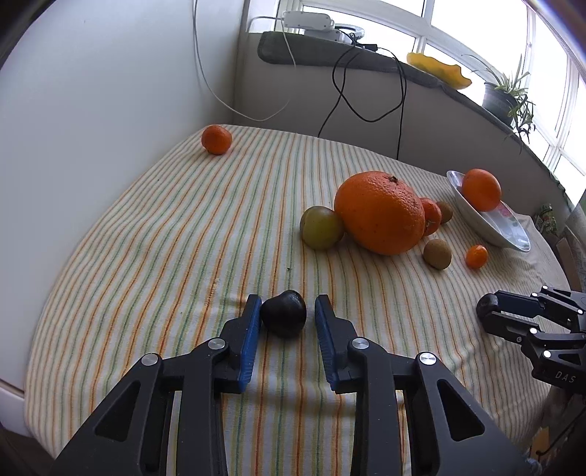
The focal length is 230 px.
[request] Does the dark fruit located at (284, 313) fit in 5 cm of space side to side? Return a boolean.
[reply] True
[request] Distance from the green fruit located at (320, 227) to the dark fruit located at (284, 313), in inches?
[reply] Straight-line distance, the dark fruit located at (284, 313) to the green fruit located at (320, 227): 3 in.
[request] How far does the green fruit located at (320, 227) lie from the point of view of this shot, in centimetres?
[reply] Along the camera's viewing axis, the green fruit located at (320, 227) is 15 cm out.
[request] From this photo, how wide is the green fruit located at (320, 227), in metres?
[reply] Side to side, the width of the green fruit located at (320, 227) is about 0.03 m.
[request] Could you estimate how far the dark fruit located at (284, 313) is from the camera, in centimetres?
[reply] The distance from the camera to the dark fruit located at (284, 313) is 11 cm.
